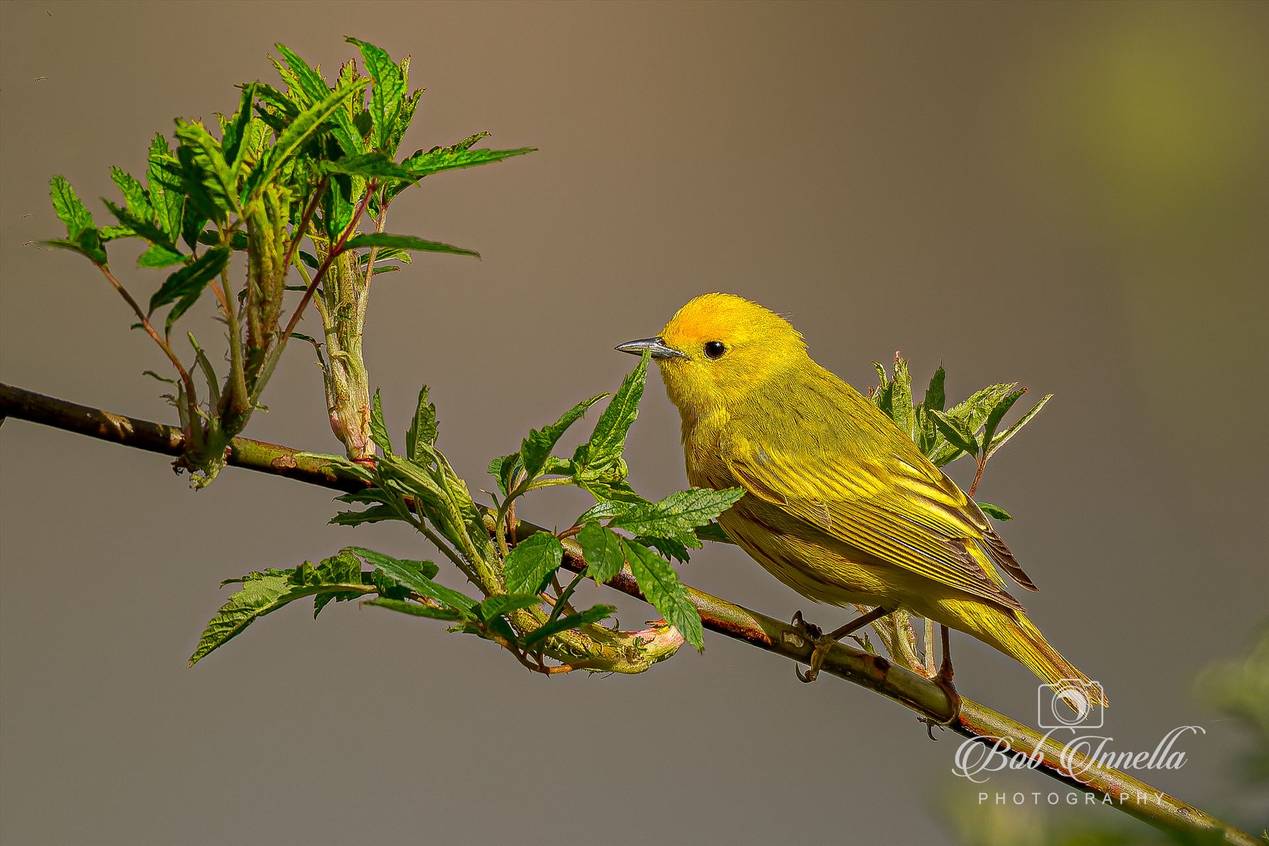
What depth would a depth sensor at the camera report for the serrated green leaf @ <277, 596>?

30.0 cm

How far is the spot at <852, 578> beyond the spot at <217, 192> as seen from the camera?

17.3 cm

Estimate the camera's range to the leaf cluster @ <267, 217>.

27.9 cm

